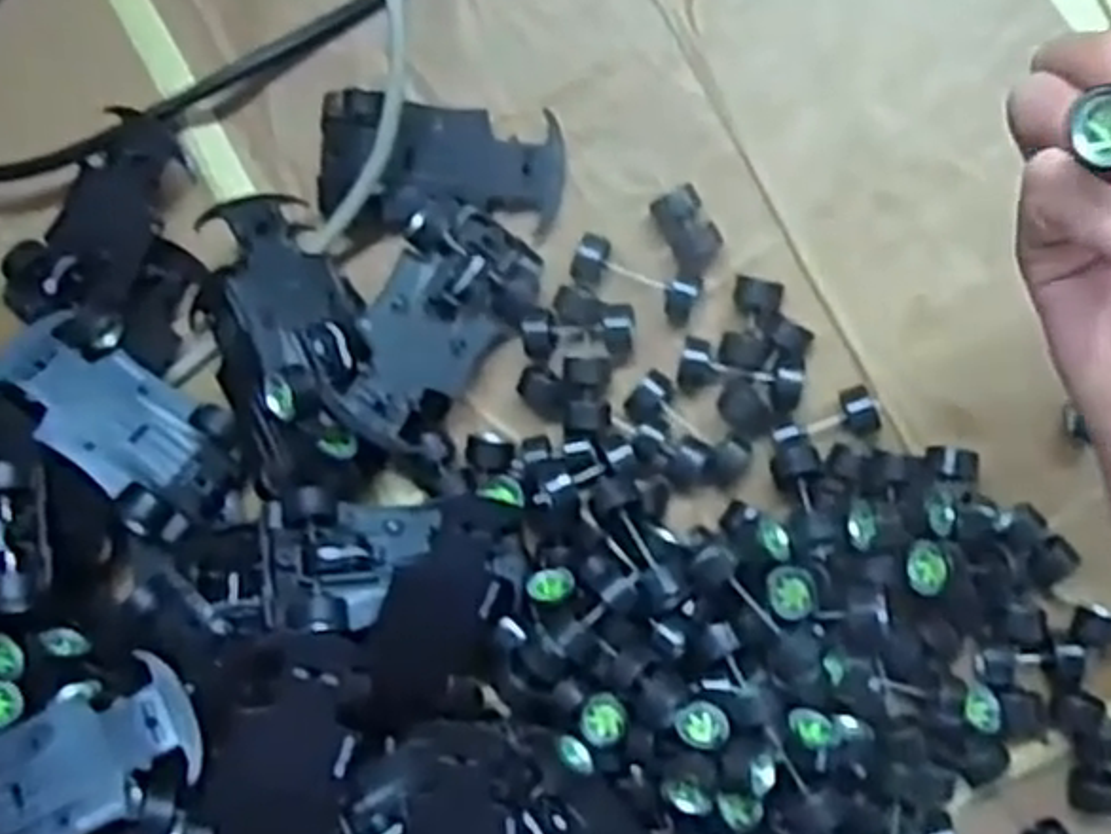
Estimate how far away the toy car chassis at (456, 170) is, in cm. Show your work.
Endpoints: (320, 155), (564, 191)
Actual size ≈ 10.6 cm
Size in the image = √((564 - 320)² + (191 - 155)²) = 247 px
Focal length ≈ 1210 px
Depth = focal length · actual size / size in the image = 1210 · 10.6 / 247 = 51.9 cm
